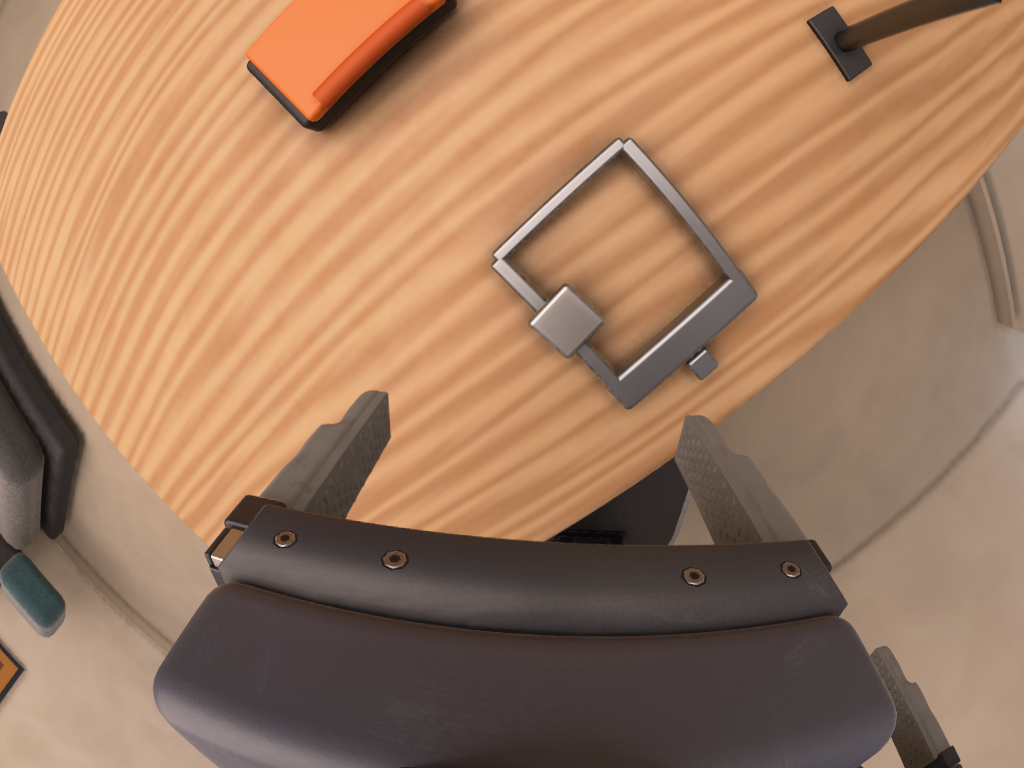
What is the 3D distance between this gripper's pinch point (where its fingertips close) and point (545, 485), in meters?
0.223

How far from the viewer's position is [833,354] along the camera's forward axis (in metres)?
1.098

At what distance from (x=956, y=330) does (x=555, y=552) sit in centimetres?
189.0

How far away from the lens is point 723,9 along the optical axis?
21.9cm

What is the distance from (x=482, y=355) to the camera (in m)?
0.331

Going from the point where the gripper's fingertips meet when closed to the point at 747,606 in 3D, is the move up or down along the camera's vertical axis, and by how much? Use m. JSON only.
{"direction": "down", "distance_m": 0.020}

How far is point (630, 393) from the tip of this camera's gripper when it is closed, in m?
0.176

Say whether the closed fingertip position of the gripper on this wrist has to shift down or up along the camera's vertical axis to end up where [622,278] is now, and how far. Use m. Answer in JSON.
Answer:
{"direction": "up", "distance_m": 0.092}

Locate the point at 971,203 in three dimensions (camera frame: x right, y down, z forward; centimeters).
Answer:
(159.5, -62.7, 84.0)

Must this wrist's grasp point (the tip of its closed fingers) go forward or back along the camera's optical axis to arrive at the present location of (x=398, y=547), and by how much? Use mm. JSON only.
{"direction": "back", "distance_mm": 93}

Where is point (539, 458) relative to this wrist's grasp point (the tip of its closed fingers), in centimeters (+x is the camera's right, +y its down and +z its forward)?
(1.4, 4.6, 20.0)

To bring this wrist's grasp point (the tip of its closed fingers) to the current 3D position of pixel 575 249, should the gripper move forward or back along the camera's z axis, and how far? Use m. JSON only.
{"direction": "forward", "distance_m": 0.136}

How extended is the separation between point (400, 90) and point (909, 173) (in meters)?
0.431

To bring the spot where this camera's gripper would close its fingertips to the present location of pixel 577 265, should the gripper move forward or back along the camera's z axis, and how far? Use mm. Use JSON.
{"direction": "forward", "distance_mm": 140}

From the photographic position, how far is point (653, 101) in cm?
25.4

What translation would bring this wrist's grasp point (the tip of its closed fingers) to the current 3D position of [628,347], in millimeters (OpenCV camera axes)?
(78, -44, 161)

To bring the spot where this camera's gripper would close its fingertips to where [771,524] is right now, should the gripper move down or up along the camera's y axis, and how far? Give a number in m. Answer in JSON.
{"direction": "down", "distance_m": 0.020}

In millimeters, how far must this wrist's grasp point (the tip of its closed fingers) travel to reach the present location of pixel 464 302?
177

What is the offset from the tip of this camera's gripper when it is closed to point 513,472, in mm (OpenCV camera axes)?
(-8, 59, 206)

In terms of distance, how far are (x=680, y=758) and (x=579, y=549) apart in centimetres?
4.0
